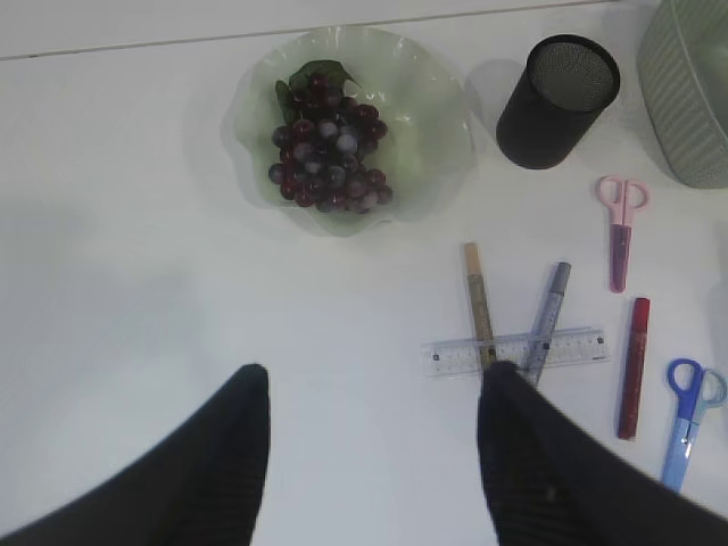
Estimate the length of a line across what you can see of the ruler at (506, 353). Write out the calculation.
Physical span ≈ 16.8 cm
Opposite edges: (423, 361), (607, 344)
Span in the image = √((607 − 423)² + (361 − 344)²) = 185 px
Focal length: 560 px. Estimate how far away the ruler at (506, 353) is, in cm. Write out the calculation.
Distance = focal length × physical span / span in the image = 560 × 16.8 / 185 = 50.9 cm
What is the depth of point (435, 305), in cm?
51.5
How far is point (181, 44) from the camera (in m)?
0.597
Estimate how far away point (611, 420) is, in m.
0.489
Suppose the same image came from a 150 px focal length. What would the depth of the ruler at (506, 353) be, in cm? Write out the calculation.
Distance = focal length × physical span / span in the image = 150 × 16.8 / 185 = 13.6 cm
